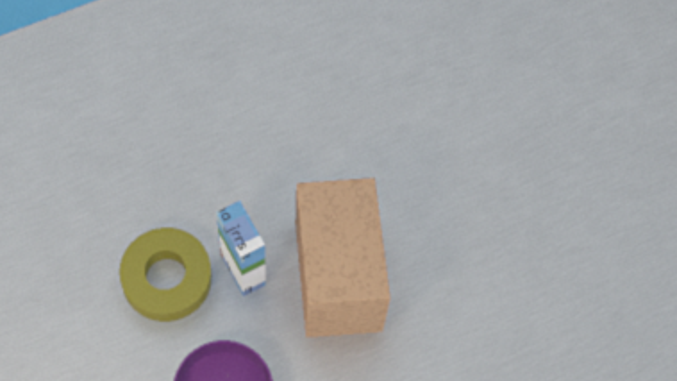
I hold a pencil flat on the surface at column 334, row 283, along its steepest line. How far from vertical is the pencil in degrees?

Around 90 deg.

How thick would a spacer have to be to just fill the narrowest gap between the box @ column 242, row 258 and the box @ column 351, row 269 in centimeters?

Around 2.8 cm.

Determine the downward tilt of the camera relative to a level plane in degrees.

Around 65 deg.

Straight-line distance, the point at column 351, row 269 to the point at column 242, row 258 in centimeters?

Around 7.9 cm.

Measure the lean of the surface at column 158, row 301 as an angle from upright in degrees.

Around 89 deg.

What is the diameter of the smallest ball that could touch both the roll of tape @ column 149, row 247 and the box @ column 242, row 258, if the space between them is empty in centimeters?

Around 1.1 cm.

